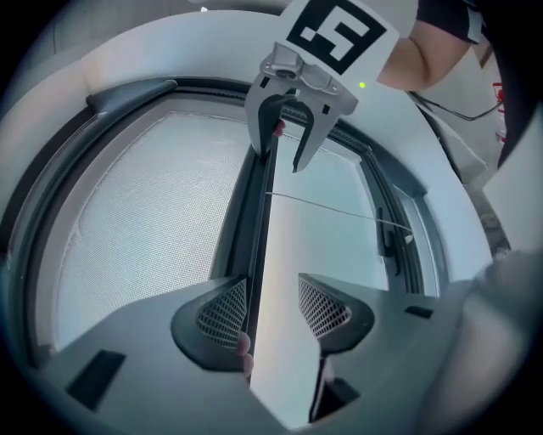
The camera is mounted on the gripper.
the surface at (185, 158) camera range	24.5 cm.
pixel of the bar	(259, 222)
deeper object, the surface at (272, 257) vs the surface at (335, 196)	The surface at (335, 196).
